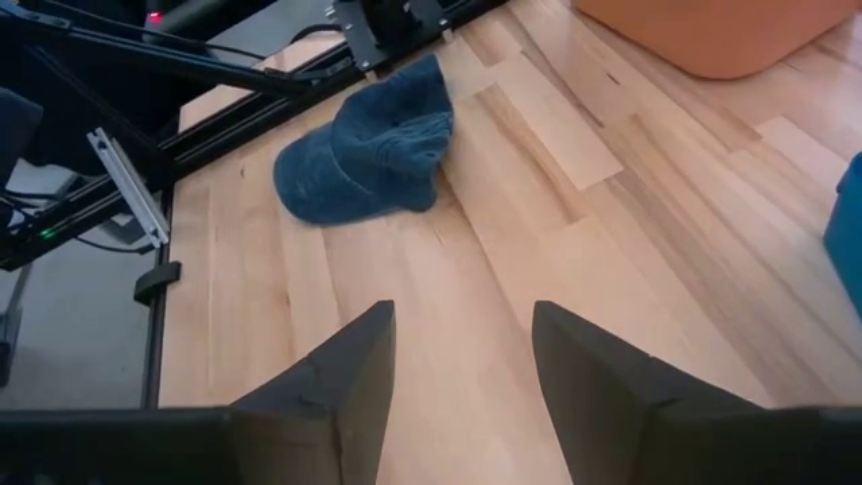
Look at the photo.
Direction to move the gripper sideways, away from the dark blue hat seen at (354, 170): right.
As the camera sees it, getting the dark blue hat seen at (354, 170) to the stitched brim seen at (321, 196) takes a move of 3.6 cm left, 2.2 cm down and 1.9 cm forward.
